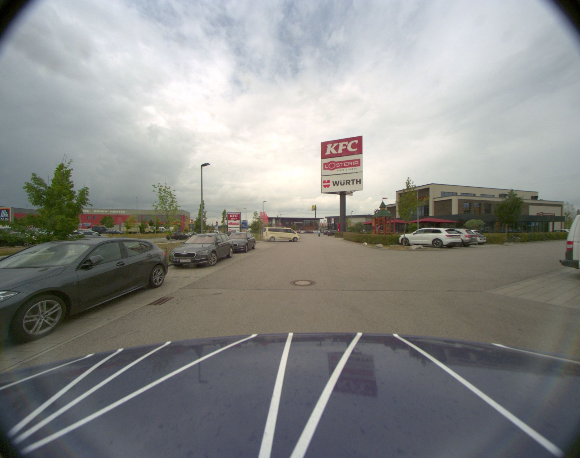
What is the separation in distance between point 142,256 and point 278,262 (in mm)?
6279

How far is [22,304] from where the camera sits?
2.85m

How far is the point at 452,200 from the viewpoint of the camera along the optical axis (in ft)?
106

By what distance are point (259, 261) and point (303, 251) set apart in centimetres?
521

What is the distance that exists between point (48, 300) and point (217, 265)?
6875 mm

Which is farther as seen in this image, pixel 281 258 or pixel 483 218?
pixel 483 218

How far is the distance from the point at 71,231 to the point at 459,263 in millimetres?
17472

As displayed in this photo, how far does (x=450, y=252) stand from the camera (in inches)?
564

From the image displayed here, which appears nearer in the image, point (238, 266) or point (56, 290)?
point (56, 290)

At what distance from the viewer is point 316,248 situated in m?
18.3

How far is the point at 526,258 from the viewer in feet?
36.5

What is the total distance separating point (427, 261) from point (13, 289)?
13303mm

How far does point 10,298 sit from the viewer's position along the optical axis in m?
2.77

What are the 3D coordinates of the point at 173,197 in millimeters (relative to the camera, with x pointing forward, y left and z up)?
(15932, 9216, 2644)

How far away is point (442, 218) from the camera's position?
97.4 ft

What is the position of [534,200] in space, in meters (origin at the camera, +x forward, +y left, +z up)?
(37.43, -44.80, 5.62)

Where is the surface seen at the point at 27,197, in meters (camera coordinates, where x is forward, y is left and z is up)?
(8.39, 10.88, 1.39)

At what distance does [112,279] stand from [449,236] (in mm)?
20239

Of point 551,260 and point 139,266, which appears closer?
point 139,266

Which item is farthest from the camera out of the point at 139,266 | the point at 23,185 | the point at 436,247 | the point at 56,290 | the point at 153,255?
the point at 436,247

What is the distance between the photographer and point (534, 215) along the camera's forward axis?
123 ft

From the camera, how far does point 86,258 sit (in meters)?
3.91

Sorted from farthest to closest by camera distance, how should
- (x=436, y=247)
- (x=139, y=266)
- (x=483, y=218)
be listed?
(x=483, y=218) → (x=436, y=247) → (x=139, y=266)
